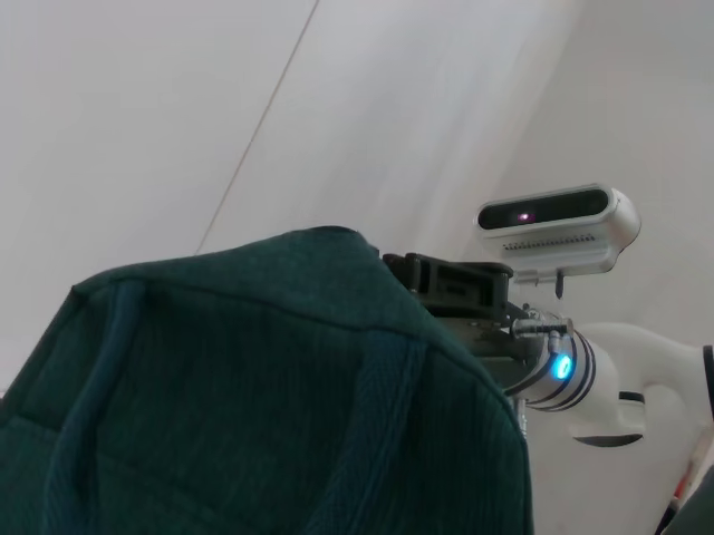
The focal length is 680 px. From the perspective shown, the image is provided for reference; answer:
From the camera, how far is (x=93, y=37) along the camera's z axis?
1.554 feet

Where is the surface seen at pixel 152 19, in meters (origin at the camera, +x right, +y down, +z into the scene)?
(-0.147, -0.188, 0.511)

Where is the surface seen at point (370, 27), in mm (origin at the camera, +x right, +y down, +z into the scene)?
(24, -285, 799)

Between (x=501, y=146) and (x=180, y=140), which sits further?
(x=501, y=146)

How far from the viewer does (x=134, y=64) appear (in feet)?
1.690

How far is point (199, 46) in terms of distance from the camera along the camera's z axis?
566mm

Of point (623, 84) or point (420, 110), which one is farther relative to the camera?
point (623, 84)

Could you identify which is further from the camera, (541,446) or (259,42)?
(541,446)

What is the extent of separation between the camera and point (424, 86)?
1007 millimetres

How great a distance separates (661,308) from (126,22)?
1.479 m

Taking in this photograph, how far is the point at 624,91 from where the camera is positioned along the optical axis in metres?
1.694

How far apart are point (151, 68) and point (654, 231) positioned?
4.695ft

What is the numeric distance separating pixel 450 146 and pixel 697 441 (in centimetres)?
93.4

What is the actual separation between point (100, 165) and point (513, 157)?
1.356m

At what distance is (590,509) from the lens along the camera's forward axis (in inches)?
62.01

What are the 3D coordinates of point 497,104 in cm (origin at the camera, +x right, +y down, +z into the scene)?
(29.7, -33.8, 138.2)

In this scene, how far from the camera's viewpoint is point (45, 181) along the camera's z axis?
492mm

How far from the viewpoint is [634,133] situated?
1.681 meters

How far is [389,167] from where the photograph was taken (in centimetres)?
103.0

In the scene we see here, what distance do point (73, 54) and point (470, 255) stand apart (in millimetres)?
1382

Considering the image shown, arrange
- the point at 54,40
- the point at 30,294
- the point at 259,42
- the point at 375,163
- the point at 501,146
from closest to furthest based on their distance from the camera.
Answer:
the point at 54,40 → the point at 30,294 → the point at 259,42 → the point at 375,163 → the point at 501,146

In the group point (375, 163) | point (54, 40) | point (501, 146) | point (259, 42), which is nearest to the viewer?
point (54, 40)

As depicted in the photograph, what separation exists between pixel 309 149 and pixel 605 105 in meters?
1.164
